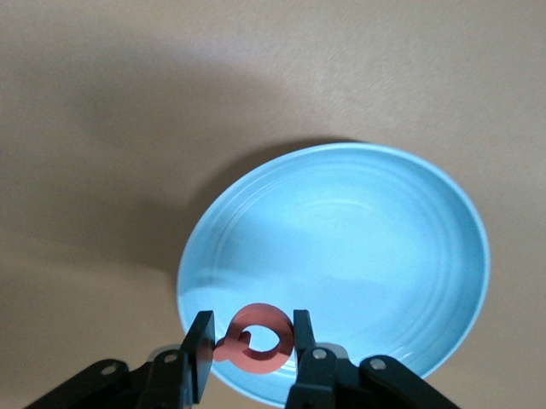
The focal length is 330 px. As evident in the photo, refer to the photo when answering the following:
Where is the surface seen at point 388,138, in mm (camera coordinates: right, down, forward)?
(69, -41, 201)

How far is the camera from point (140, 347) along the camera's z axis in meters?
0.241

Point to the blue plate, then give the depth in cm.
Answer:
(384, 247), 22.2 cm

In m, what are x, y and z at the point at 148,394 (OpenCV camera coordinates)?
(-0.035, 0.052, 0.090)

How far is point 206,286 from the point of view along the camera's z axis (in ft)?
0.705

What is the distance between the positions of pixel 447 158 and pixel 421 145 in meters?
0.021

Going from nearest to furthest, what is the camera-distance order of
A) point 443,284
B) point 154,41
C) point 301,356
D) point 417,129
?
point 301,356, point 154,41, point 417,129, point 443,284

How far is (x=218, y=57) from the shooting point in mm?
180

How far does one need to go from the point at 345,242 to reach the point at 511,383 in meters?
0.208

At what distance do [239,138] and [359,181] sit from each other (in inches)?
3.05

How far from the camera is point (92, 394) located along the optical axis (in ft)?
0.314

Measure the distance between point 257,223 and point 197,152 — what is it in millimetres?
57

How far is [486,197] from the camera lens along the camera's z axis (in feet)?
0.716

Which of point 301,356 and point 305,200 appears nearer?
point 301,356

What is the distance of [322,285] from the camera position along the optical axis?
0.751ft

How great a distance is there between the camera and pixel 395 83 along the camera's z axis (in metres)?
0.190

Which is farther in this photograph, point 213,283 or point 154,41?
point 213,283

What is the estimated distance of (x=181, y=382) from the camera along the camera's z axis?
9.8cm
